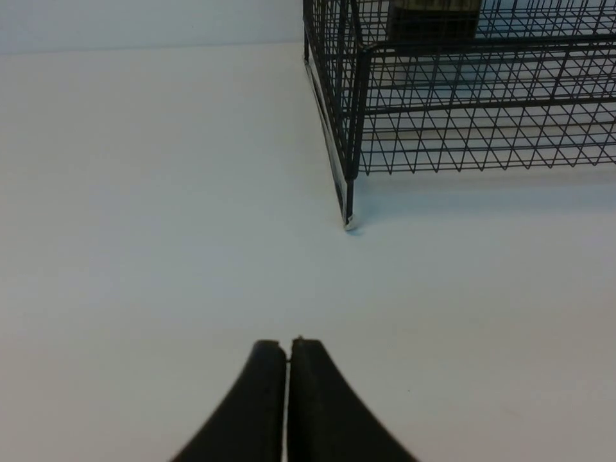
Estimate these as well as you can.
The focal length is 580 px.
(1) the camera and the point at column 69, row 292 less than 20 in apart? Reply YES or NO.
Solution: YES.
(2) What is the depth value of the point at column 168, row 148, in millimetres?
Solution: 426 mm.
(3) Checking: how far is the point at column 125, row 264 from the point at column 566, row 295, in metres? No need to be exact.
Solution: 0.25 m.
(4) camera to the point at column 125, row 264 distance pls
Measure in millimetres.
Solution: 335 mm.
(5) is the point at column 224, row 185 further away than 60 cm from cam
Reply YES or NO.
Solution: NO.
